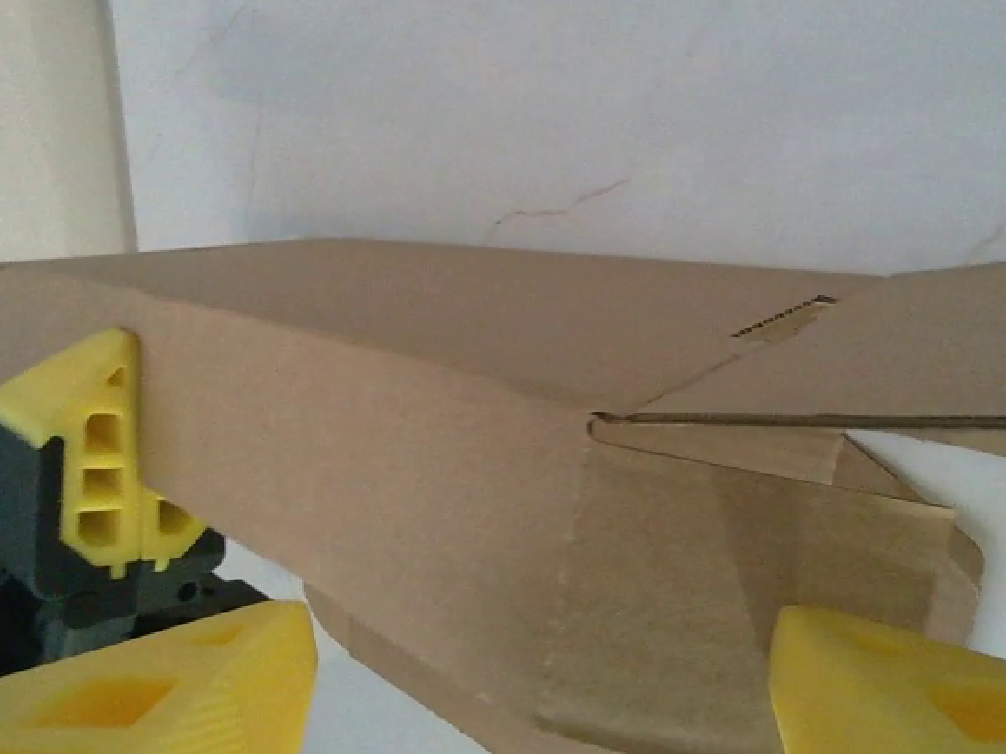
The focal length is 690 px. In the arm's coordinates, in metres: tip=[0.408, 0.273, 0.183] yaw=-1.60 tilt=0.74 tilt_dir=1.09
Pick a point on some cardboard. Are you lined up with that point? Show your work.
Cardboard: pixel (400, 417)
Where the gripper would land if it went straight down: (583, 609)
Error right in the image ≈ -0.043 m
Error up in the image ≈ 0.023 m
Image right, in the arm's axes = (cos(yaw), sin(yaw)) = (cos(-1.60), sin(-1.60)) = (-0.029, -1.000)
Image up, in the arm's axes = (-sin(yaw), cos(yaw)) = (1.000, -0.029)
Move = error right × image right + error up × image up = -0.043 × (-0.029, -1.000) + 0.023 × (1.000, -0.029) = (0.024, 0.042) m
Goal = tip + move = (0.408, 0.273) + (0.024, 0.042) = (0.432, 0.315) m
Distance to move = √(0.024² + 0.042²) = 0.048 m
Lined up (within 0.02 m)? 0.048 ≥ 0.02, so no
